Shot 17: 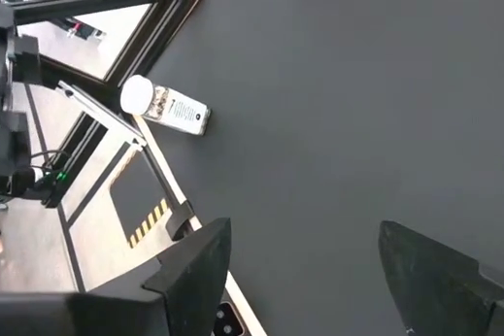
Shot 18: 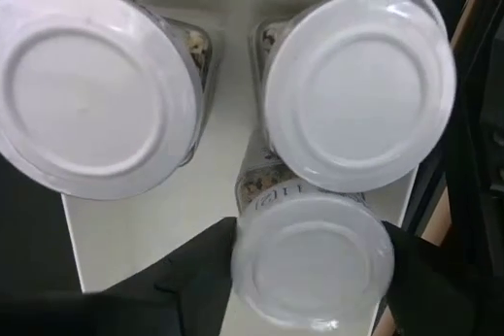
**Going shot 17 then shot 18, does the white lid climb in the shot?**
no

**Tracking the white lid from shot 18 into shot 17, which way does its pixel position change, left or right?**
left

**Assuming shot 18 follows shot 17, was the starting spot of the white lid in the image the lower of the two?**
no

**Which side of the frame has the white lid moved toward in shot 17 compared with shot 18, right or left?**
left

